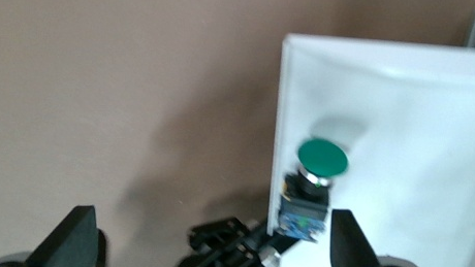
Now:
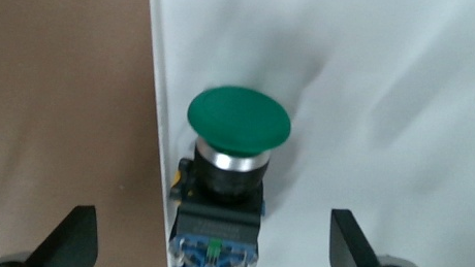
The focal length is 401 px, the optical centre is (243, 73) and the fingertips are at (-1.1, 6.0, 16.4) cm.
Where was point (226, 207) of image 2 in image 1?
[310, 200]
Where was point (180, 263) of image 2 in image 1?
[282, 228]
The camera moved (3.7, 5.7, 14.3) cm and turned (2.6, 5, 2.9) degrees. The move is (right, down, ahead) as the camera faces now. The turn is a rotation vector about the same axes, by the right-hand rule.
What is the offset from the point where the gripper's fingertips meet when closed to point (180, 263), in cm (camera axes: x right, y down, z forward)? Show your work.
Same point in image 1: (282, 228)
Lens distortion: small
Corrected for the turn = (282, 228) rotated by (-2.6, -5, -2.9) degrees = (256, 247)
Shift in x = 256 - 180 = 76 px
Pixels from centre = 256 - 243 = 13 px
Depth = (focal length * move right - pixels from centre * move ahead) / shift = (401 * 3.7 - 13 * 14.3) / 76 = (1483.7 - 185.9) / 76 = 1297.8 / 76 = 17.1 cm
Right of the camera = (x - centre x) * depth / focal length = (180 - 243) * 17.1 / 401 = -2.7 cm
Down from the camera = (y - centre y) * depth / focal length = (263 - 73) * 17.1 / 401 = 8.1 cm
Offset = (right, down, depth) - fingertips = (-2.7, 8.1, 17.1) - (-1.1, 6.0, 16.4) = (-1.6, 2.1, 0.7) cm
Between the fingers? no
